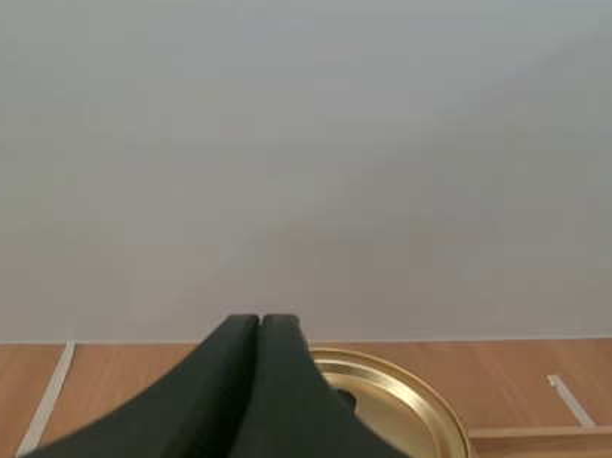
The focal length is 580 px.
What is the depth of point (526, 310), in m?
0.587
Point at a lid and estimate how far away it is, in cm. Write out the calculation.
Pixel: (391, 400)
Edges: (315, 348), (471, 457)
Apparent span = √((471 - 315)² + (457 - 348)²) = 190 px
Physical span ≈ 13.2 cm
Depth = focal length · physical span / apparent span = 580 · 13.2 / 190 = 40.3 cm
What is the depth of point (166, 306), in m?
0.540
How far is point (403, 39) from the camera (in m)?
0.473
